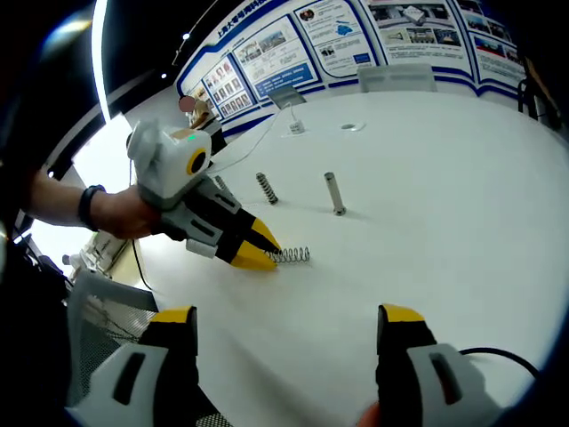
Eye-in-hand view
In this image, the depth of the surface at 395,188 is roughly 22.6 centimeters.
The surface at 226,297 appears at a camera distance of 20.7 centimeters.
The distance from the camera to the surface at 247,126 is 311.7 centimeters.
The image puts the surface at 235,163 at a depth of 58.7 centimeters.
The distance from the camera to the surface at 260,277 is 21.0 centimeters.
